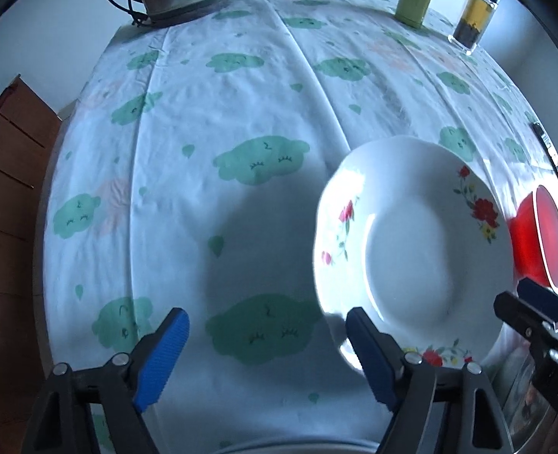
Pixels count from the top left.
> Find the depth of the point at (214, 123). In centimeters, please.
18.7 cm
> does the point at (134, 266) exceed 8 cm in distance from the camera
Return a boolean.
true
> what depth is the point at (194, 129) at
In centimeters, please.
18.6 cm
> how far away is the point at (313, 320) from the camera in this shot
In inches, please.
5.5 in
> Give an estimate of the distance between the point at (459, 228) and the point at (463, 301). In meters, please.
0.060 m
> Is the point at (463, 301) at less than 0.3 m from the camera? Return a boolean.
true
